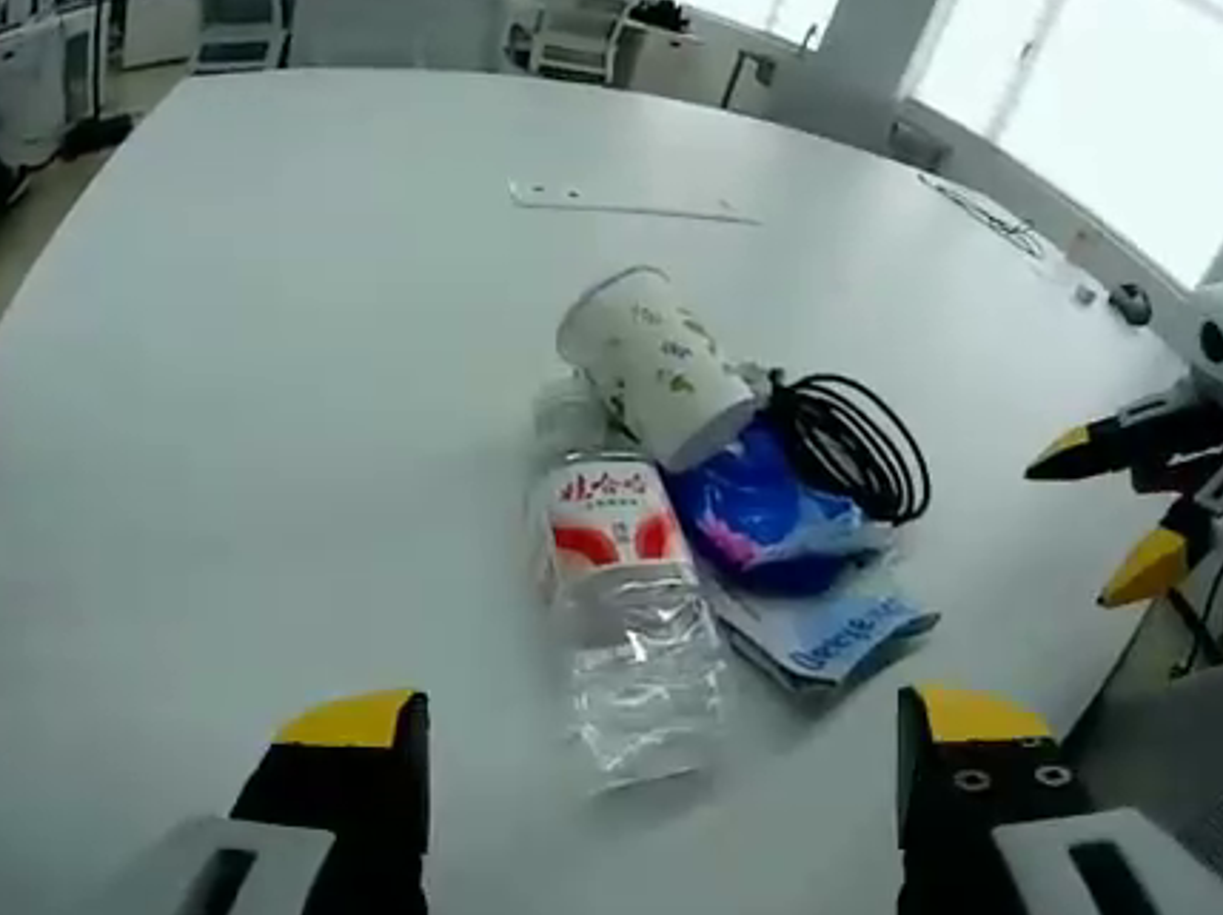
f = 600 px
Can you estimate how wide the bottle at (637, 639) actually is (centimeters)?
~5.3 cm

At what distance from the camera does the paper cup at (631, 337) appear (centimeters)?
~26.0 cm

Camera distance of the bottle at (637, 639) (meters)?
~0.188 m

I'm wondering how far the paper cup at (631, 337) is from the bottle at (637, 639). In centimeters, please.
~13.1 cm

